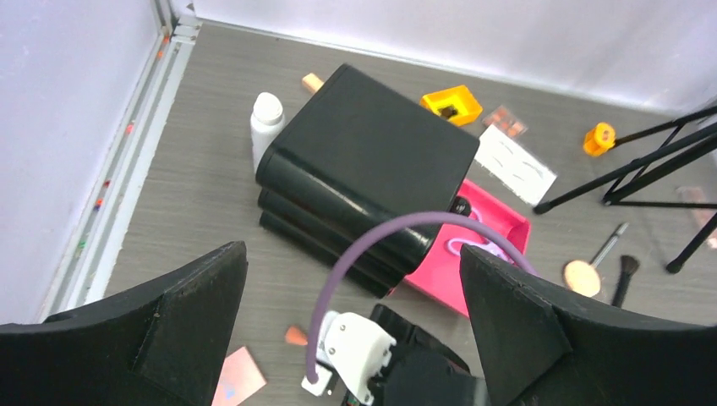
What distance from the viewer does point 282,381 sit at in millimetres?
438

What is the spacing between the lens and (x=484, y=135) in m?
0.675

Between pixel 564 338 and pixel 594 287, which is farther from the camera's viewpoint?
pixel 594 287

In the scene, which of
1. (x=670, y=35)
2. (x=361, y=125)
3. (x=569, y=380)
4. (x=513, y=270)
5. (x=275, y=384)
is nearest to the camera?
(x=569, y=380)

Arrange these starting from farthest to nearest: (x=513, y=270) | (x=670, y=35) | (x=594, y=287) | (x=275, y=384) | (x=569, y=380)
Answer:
(x=670, y=35), (x=594, y=287), (x=275, y=384), (x=513, y=270), (x=569, y=380)

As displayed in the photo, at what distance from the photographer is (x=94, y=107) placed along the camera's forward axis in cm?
49.2

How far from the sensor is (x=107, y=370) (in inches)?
2.62

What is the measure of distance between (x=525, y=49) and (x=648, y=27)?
218 millimetres

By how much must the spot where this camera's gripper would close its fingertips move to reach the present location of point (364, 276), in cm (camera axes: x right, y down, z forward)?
(1.1, 7.0, 30.3)

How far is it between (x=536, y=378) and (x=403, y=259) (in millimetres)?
272

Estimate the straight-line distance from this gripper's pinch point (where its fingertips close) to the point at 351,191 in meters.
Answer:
0.214

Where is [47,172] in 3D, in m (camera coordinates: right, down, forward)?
(-0.365, -0.039, 0.424)

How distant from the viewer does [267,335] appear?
0.458 metres

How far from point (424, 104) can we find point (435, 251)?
0.302 m

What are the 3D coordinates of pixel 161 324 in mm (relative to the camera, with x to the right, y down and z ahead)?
(-46, 28, 85)

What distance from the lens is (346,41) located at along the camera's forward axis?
0.717m

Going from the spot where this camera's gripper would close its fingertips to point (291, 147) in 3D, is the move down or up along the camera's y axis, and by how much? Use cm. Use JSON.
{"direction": "up", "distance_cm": 7.6}

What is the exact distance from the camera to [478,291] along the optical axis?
0.413 ft

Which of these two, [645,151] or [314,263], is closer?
[314,263]

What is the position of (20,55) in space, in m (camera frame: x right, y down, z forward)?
(-0.337, -0.150, 0.362)

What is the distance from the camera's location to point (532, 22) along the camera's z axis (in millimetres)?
677

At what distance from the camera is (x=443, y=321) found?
0.511 meters

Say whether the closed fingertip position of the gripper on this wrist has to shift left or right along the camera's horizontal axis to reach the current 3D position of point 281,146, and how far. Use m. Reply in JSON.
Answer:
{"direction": "left", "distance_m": 0.074}

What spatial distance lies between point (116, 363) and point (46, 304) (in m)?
0.511

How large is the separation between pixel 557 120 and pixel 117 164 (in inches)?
31.42

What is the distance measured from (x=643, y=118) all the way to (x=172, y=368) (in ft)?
3.336

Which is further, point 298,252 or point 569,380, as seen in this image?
point 298,252
